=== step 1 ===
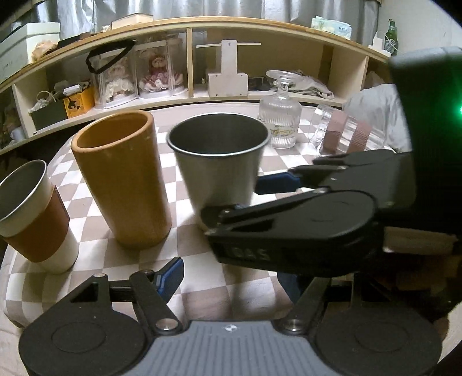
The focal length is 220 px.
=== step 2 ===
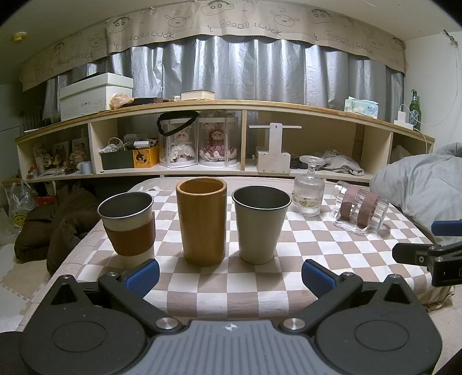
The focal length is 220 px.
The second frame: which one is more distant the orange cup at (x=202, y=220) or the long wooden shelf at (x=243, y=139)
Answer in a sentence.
The long wooden shelf is the farther one.
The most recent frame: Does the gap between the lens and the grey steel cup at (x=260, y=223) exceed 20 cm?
yes
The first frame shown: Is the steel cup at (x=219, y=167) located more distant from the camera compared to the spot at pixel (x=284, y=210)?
yes
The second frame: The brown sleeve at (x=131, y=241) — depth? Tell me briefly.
About 27.0 cm.
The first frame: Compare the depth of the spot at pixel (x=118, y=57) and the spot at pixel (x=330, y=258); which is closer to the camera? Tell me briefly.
The spot at pixel (x=330, y=258), I think.
